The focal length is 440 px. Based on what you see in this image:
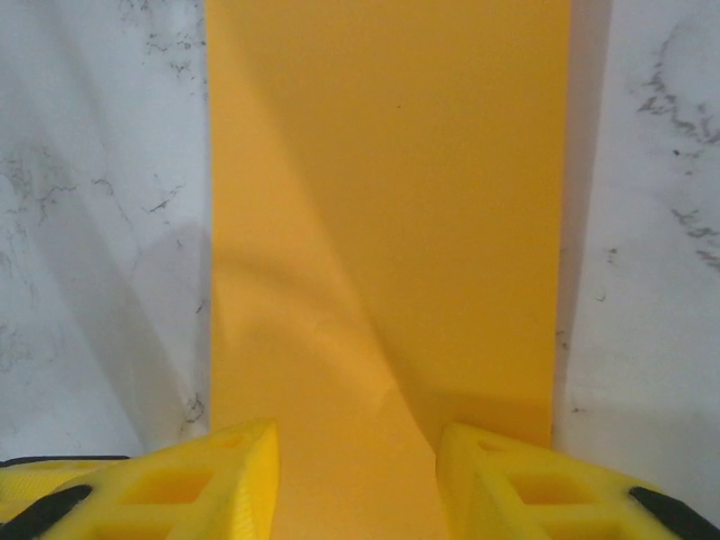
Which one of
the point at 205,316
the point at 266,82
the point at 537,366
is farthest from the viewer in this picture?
the point at 205,316

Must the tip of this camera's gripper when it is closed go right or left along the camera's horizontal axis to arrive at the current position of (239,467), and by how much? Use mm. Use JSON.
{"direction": "left", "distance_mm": 20}

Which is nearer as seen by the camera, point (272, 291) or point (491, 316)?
point (491, 316)

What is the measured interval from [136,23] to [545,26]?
0.460 ft

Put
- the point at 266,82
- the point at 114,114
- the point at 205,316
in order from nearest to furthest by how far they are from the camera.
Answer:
the point at 266,82
the point at 205,316
the point at 114,114

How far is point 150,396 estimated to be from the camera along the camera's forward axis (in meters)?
0.167

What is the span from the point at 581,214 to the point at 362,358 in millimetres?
55

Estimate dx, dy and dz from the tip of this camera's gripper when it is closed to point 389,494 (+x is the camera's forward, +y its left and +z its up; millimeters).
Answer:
(9, -6, -15)

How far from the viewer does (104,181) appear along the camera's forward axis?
17.4 cm

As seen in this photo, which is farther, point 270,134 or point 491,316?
point 270,134

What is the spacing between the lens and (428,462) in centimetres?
9.5

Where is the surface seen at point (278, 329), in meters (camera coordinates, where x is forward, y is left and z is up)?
(0.118, 0.022, -0.015)

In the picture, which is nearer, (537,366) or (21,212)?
(537,366)

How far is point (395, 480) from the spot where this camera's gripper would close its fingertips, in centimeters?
1.5

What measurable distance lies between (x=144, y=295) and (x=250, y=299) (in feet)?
0.207

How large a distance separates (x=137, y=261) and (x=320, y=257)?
92mm

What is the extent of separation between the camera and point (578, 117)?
0.243ft

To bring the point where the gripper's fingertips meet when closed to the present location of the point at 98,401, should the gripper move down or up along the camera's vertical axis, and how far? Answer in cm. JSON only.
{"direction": "down", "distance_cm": 2.0}

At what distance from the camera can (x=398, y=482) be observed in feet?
0.328

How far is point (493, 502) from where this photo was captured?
6.2 centimetres

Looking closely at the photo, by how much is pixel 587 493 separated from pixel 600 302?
3.0 centimetres

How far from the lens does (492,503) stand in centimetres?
6.2

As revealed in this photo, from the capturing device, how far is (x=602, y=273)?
0.074 m

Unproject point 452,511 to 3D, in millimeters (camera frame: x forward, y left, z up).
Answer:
(85, -18, -46)

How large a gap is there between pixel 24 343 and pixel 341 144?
0.801ft

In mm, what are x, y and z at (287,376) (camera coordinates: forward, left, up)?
(117, 19, -27)

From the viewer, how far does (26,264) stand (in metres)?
0.233
